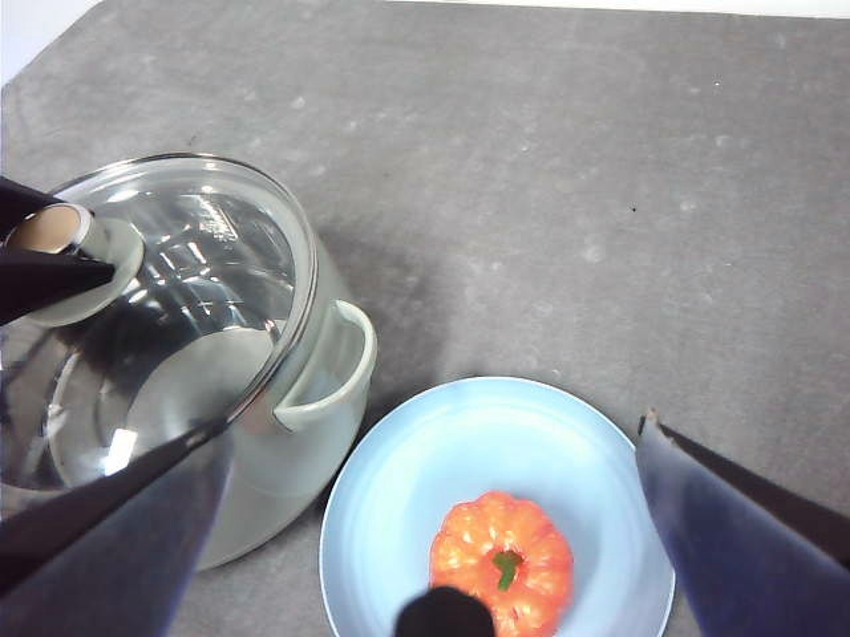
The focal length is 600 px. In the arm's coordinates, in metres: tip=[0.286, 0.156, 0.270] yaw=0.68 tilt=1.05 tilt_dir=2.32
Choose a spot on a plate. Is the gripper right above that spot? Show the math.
Plate: at (438, 453)
Where the gripper would land: below the image
Gap right in the image ≈ -0.026 m
Gap up in the image ≈ 0.111 m
Image right, in the arm's axes = (cos(yaw), sin(yaw)) = (cos(0.68), sin(0.68)) = (0.778, 0.629)
Image up, in the arm's axes = (-sin(yaw), cos(yaw)) = (-0.629, 0.778)
Move = gap right × image right + gap up × image up = -0.026 × (0.778, 0.629) + 0.111 × (-0.629, 0.778) = (-0.090, 0.070) m
New position = tip + move = (0.286, 0.156) + (-0.090, 0.070) = (0.196, 0.226) m
Distance to move = √((-0.090)² + 0.070²) = 0.114 m
Lined up (within 0.02 m)? 0.114 ≥ 0.02, so no
